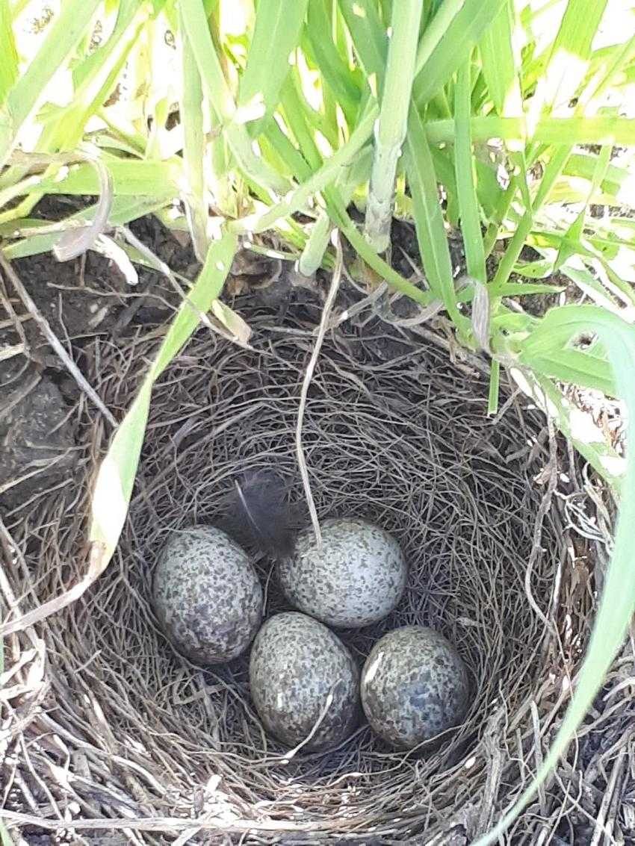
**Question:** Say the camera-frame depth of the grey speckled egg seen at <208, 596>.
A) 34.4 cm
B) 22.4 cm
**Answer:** B) 22.4 cm

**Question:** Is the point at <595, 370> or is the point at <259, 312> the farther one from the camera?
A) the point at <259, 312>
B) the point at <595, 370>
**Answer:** A) the point at <259, 312>

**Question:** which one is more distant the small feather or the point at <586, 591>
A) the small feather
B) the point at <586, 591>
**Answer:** A) the small feather

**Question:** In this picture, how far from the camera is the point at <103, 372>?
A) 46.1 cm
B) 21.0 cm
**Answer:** B) 21.0 cm

